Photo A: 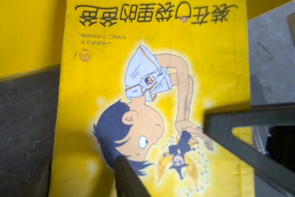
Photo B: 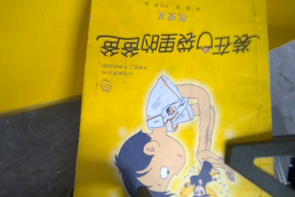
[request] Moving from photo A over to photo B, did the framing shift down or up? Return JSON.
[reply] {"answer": "up"}
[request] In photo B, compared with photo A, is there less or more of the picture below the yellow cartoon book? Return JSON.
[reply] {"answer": "less"}
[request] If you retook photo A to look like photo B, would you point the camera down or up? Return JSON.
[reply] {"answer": "up"}
